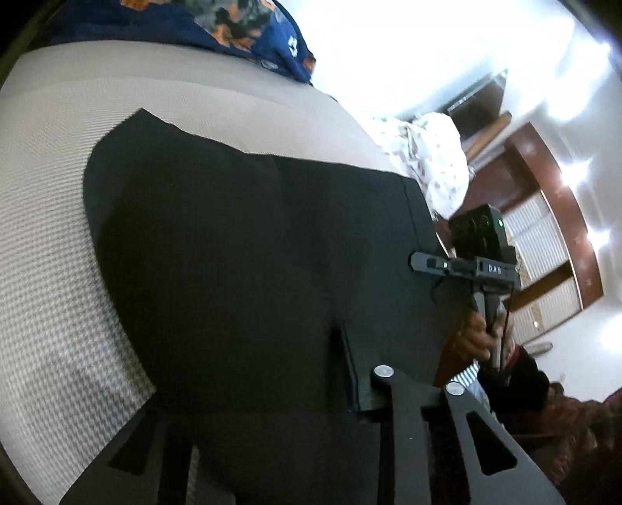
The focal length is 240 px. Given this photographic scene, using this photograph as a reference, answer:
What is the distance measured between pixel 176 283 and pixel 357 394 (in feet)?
0.276

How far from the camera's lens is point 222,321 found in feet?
0.315

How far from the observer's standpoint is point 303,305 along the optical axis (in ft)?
0.399

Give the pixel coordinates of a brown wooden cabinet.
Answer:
(552, 218)

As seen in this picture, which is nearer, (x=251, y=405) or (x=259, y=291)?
(x=251, y=405)

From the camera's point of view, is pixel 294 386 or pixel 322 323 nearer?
pixel 294 386

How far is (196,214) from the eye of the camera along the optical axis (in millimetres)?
106

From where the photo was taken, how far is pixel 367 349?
3.82 inches

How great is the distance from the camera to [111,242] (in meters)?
0.080

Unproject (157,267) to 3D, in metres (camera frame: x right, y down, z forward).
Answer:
(-0.067, 0.003, 0.088)

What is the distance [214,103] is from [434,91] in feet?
4.033

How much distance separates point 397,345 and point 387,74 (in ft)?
3.281

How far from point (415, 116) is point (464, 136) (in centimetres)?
82.1

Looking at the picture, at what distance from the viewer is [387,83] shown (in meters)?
0.751

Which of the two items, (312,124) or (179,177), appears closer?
(179,177)

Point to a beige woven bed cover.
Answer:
(51, 253)

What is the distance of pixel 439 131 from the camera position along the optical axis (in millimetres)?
943

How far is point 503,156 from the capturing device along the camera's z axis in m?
2.495

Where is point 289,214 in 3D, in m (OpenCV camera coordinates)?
(-0.014, -0.029, 0.145)
